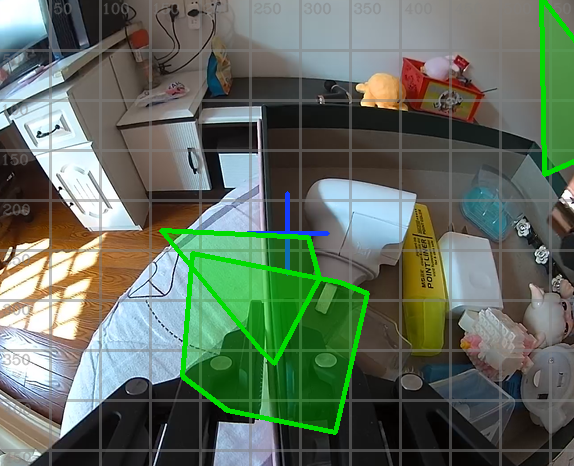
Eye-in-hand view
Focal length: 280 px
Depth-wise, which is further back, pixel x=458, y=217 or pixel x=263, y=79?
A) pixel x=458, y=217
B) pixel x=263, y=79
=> B
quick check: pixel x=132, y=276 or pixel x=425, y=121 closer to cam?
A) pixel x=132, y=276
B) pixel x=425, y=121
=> B
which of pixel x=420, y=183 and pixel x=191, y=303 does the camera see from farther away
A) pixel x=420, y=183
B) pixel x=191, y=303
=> A
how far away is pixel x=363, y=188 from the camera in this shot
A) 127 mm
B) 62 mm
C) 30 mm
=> A
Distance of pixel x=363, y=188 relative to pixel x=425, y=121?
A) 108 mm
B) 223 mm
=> A
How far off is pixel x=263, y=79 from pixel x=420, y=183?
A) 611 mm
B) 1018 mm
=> B
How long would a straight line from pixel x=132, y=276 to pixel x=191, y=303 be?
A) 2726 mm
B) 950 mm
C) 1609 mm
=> B
